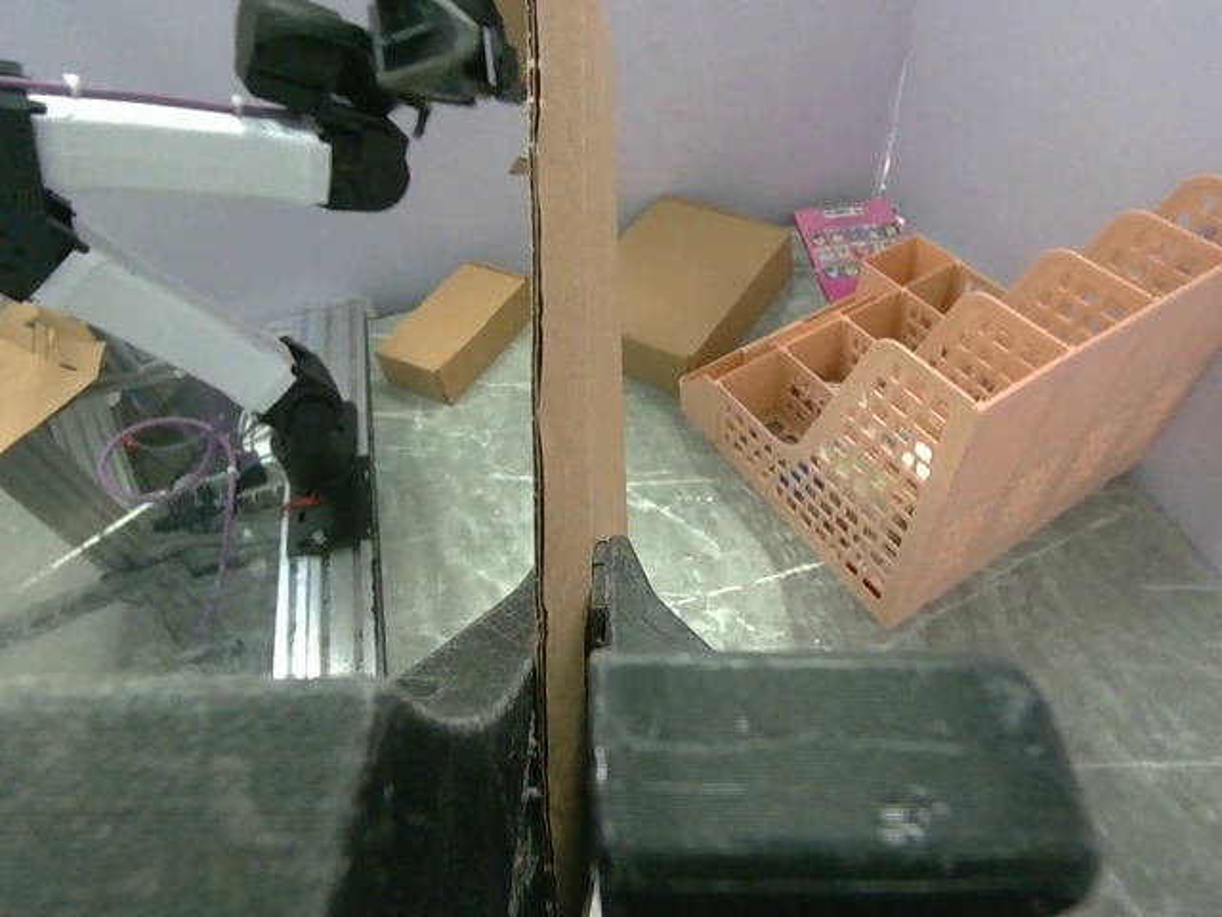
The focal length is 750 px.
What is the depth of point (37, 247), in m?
0.479
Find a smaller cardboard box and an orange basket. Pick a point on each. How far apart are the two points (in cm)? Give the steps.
Smaller cardboard box: at (447, 342), depth ≈ 84.3 cm
Orange basket: at (923, 421), depth ≈ 48.2 cm
Offset across the image ≈ 40.4 cm
Depth offset = 84.3 - 48.2 = 36.1 cm
Straight-line distance = √(offset across the image² + depth offset²) = √(40.4² + 36.1²) = 54.2 cm
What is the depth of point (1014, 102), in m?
0.768
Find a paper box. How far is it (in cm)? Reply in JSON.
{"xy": [48, 352], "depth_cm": 91.0}
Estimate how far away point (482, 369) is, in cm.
87.6
